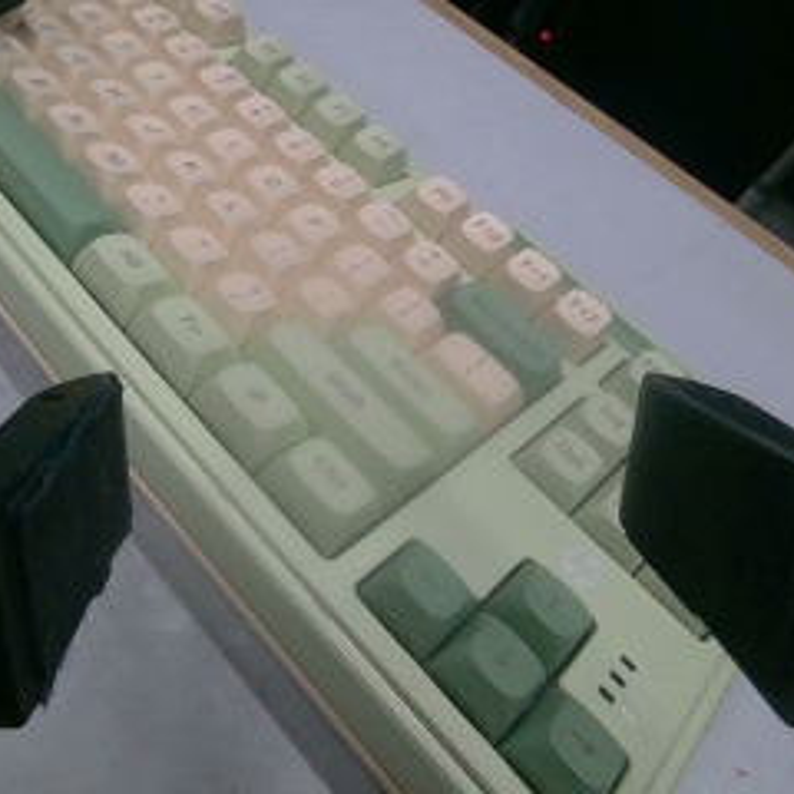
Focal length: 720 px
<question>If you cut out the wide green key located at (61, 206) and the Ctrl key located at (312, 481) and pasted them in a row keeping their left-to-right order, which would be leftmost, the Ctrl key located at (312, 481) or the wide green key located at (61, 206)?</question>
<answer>the wide green key</answer>
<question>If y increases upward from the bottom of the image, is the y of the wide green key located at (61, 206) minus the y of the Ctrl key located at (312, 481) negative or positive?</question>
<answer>positive</answer>
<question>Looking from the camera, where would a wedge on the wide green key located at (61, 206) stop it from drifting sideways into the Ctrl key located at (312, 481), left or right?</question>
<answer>right</answer>
